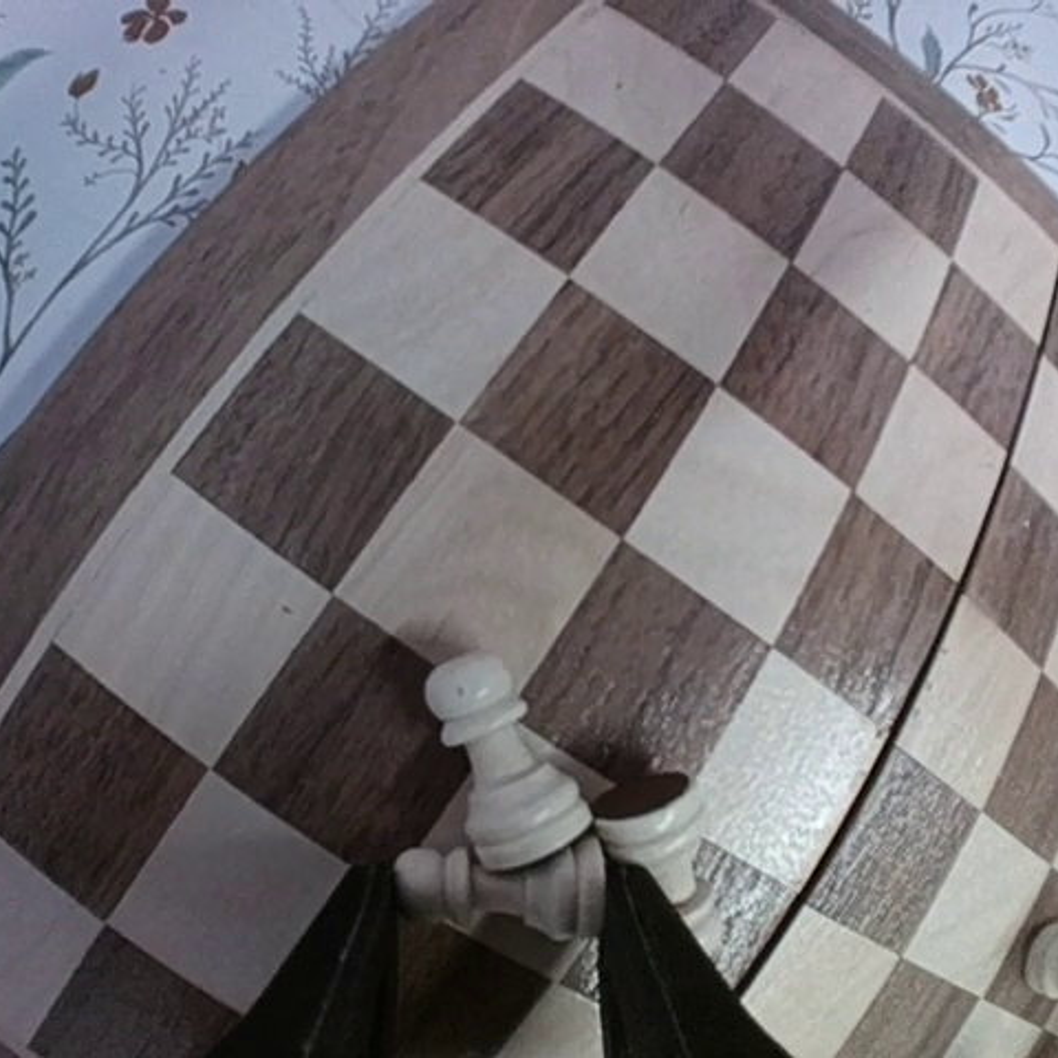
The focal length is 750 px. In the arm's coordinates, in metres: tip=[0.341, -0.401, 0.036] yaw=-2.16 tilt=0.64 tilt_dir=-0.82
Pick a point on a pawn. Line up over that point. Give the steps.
Pawn: pixel (530, 814)
Spot straight below the gripper: (499, 899)
Offset right in the image ≈ 0.002 m
Offset up in the image ≈ 0.015 m
Image right, in the arm's axes = (cos(yaw), sin(yaw)) = (cos(-2.16), sin(-2.16)) = (-0.556, -0.831)
Image up, in the arm's axes = (-sin(yaw), cos(yaw)) = (0.831, -0.556)
Move = offset right × image right + offset up × image up = 0.002 × (-0.556, -0.831) + 0.015 × (0.831, -0.556) = (0.011, -0.010) m
Target = tip + move = (0.341, -0.401) + (0.011, -0.010) = (0.352, -0.411) m
Length of the move = √(0.011² + (-0.010)²) = 0.015 m
Already lined up (within 0.02 m)? 0.015 < 0.02, so yes
